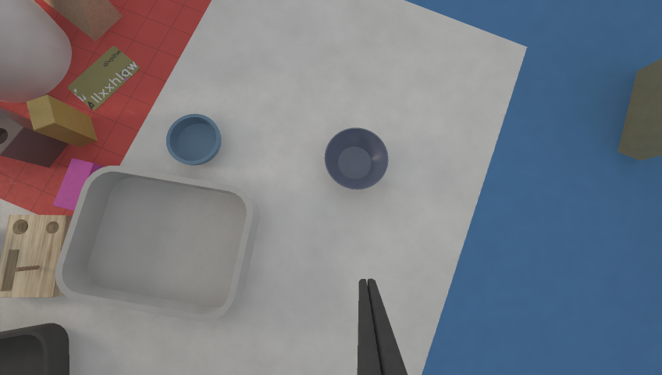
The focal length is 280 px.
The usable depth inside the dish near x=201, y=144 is 1.4 centimeters.
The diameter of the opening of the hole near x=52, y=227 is 1.5 centimeters.
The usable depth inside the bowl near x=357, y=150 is 2.2 centimeters.
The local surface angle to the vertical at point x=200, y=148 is 90 deg.
